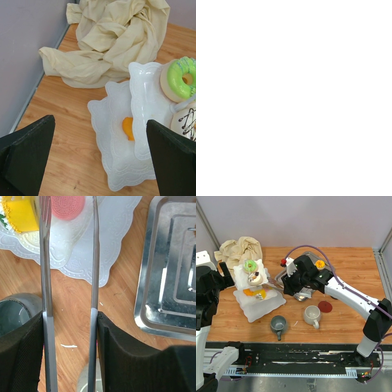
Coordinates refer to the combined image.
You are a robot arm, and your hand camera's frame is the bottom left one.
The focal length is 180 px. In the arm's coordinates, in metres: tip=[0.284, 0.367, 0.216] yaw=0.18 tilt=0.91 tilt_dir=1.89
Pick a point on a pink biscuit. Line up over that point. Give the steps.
Pink biscuit: pixel (67, 204)
Spot straight below the gripper: (94, 305)
Gap right in the image ≈ -0.018 m
Gap up in the image ≈ 0.124 m
Image right, in the arm's axes = (cos(yaw), sin(yaw)) = (cos(0.18), sin(0.18)) = (0.984, 0.179)
Image up, in the arm's axes = (-sin(yaw), cos(yaw)) = (-0.179, 0.984)
Move = gap right × image right + gap up × image up = -0.018 × (0.984, 0.179) + 0.124 × (-0.179, 0.984) = (-0.040, 0.119) m
Target = tip + move = (0.284, 0.367) + (-0.040, 0.119) = (0.244, 0.486) m
Distance to move = √((-0.040)² + 0.119²) = 0.126 m
Lined up before the move (within 0.02 m)? 0.126 ≥ 0.02, so no
